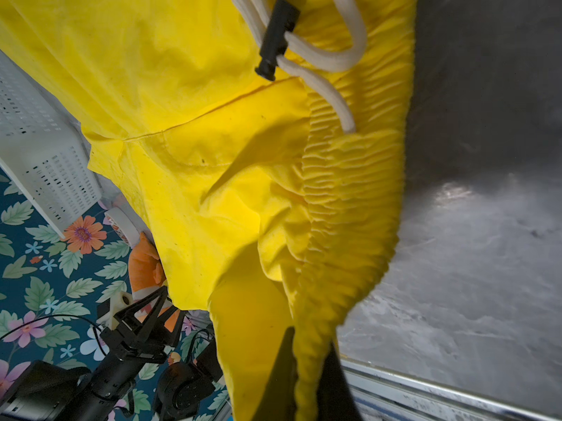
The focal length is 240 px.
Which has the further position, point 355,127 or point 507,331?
point 507,331

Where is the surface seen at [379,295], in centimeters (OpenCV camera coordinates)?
(6.9, 5.5, 15.9)

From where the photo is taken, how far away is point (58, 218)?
1.648 feet

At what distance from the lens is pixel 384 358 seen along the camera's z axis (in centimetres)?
19.5

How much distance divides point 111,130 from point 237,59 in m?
0.203

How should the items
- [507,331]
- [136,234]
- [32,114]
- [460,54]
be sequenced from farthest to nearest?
[136,234] → [32,114] → [507,331] → [460,54]

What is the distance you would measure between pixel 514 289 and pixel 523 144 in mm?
66

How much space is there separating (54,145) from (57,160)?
0.081 feet

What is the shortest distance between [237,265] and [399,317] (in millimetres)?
133

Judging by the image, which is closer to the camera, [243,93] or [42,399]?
[243,93]

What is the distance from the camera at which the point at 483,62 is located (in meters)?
0.069

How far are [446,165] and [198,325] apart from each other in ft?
2.549

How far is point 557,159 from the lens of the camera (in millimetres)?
68

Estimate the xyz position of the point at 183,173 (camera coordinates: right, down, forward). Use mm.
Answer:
(-79, -29, 202)

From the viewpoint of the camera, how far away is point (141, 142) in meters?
0.230

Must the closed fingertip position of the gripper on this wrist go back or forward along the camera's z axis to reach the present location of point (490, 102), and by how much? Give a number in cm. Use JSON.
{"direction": "back", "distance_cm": 2.3}

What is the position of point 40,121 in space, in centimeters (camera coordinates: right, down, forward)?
(-39.4, -13.9, 43.3)

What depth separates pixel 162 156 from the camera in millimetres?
211

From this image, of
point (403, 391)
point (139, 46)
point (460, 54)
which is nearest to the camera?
point (460, 54)

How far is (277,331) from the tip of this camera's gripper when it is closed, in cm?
7.0

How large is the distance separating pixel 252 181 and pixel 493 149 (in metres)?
0.114

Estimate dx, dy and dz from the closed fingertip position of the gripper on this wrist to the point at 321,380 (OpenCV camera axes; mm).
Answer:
(3, -3, -28)

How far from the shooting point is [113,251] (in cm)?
75.2

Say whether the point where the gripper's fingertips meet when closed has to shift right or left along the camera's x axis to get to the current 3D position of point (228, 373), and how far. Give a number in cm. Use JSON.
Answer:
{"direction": "left", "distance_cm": 4.4}

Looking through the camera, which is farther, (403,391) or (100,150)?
(100,150)

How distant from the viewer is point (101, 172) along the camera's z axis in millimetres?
373

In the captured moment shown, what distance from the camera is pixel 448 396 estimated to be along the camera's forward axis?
16.4 cm
